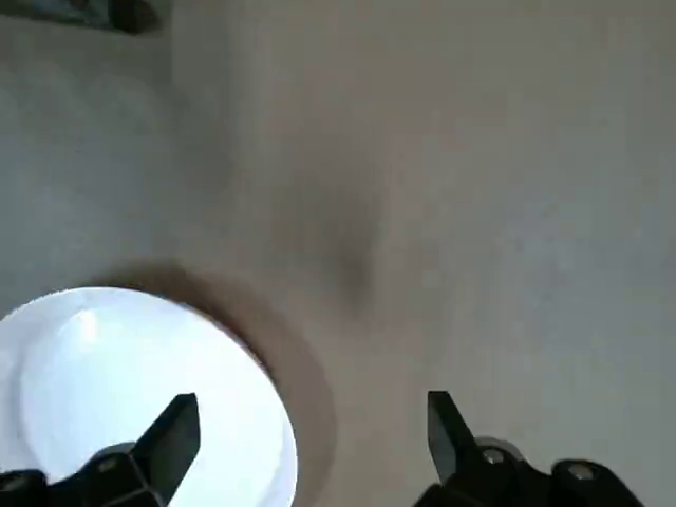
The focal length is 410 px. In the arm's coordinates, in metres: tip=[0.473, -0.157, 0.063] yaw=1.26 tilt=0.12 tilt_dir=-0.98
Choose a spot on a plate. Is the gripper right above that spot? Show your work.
Plate: pixel (160, 391)
Spot straight below the gripper: (332, 333)
Error right in the picture: about -0.099 m
Error up in the picture: about -0.037 m
Picture right, in the arm's axes = (cos(yaw), sin(yaw)) = (cos(1.26), sin(1.26)) = (0.306, 0.952)
Picture up, in the arm's axes = (-sin(yaw), cos(yaw)) = (-0.952, 0.306)
Move = error right * picture right + error up * picture up = -0.099 * (0.306, 0.952) + (-0.037) * (-0.952, 0.306) = (0.005, -0.106) m
Goal = tip + move = (0.473, -0.157) + (0.005, -0.106) = (0.478, -0.263) m
Length of the move = sqrt(0.005^2 + (-0.106)^2) = 0.106 m
Lined up (within 0.02 m)? 0.106 >= 0.02, so no
